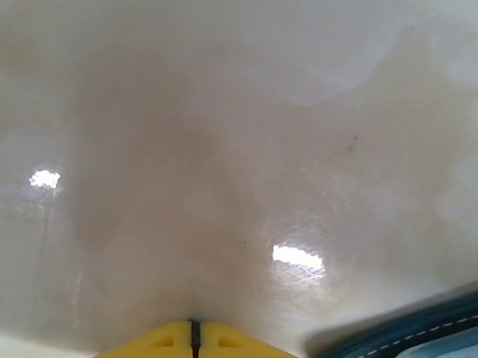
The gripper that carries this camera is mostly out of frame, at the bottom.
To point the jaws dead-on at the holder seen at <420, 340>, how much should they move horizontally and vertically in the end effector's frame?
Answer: 2.0 inches right, then 0.2 inches up
